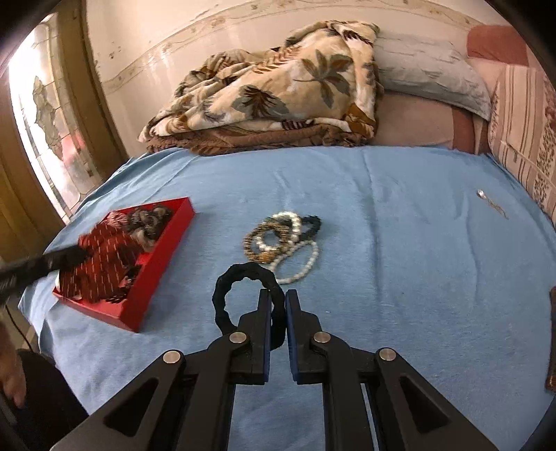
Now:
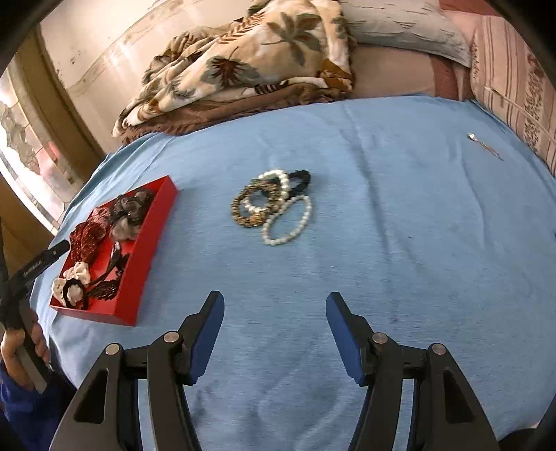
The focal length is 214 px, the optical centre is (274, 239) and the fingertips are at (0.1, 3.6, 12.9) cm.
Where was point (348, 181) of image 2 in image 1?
[355, 233]
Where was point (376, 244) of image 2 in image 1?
[370, 296]
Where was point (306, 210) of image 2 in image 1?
[312, 255]
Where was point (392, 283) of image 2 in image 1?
[378, 333]
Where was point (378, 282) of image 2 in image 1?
[366, 331]
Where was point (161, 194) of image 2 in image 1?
[179, 215]
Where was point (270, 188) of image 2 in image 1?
[282, 230]
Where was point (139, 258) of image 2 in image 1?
[150, 272]
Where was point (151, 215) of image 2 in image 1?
[167, 233]
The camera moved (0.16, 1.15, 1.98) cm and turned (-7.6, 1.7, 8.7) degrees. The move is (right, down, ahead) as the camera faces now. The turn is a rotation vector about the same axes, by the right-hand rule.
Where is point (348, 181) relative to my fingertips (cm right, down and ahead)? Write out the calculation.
Same point in image 1: (355, 233)
Lens distortion: too large to triangulate
Depth ≈ 23.6 cm
Right of the camera ≈ 8.8 cm
Down from the camera ≈ -6.9 cm
Offset = (right, down, depth) - fingertips = (8.8, -6.9, 23.6) - (0.1, 3.6, 12.9) = (8.7, -10.5, 10.7) cm
Between the fingers? no
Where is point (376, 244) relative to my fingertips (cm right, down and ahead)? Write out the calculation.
Same point in image 1: (370, 296)
Lens distortion: too large to triangulate
Depth ≈ 17.8 cm
Right of the camera ≈ 9.3 cm
Down from the camera ≈ 0.4 cm
Offset = (right, down, depth) - fingertips = (9.3, 0.4, 17.8) - (0.1, 3.6, 12.9) = (9.2, -3.2, 4.9) cm
Between the fingers? no
